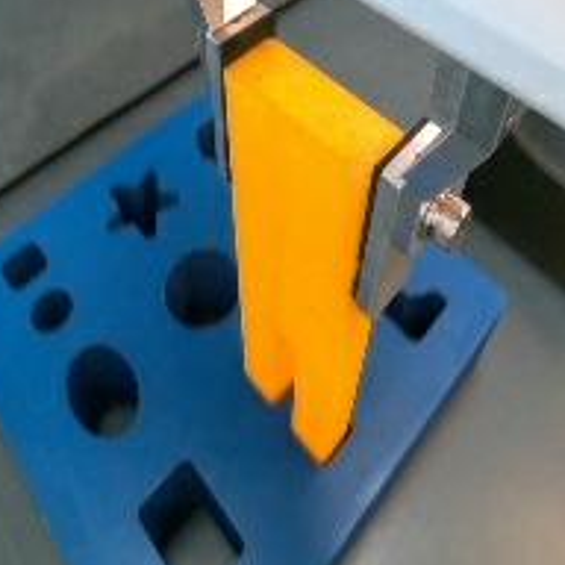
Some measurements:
Estimate the true distance between the spot at 439,445 and the spot at 136,307.
(A) 8.5 centimeters (B) 37.7 centimeters (C) 17.9 centimeters
-> C
For my depth test, please say which of the spot at 439,445 and the spot at 192,104 is the farther object.
(A) the spot at 192,104 (B) the spot at 439,445
-> A
Distance of the spot at 125,560 from the lens?
(A) 9.4 centimeters (B) 18.5 centimeters
-> B
Tell me the distance between the camera and the spot at 54,4.
(A) 37.6 centimeters (B) 15.5 centimeters (C) 24.1 centimeters (D) 58.5 centimeters
-> A
Please determine how far apart the spot at 116,554 and the spot at 166,219 are.
(A) 9.2 centimeters (B) 14.4 centimeters
-> B
Camera distance of the spot at 166,219?
(A) 88.5 centimeters (B) 158.3 centimeters (C) 27.6 centimeters (D) 49.4 centimeters
-> C
Checking: how far is the spot at 192,104 from the spot at 125,560?
(A) 14.9 centimeters (B) 22.8 centimeters (C) 9.7 centimeters
-> B
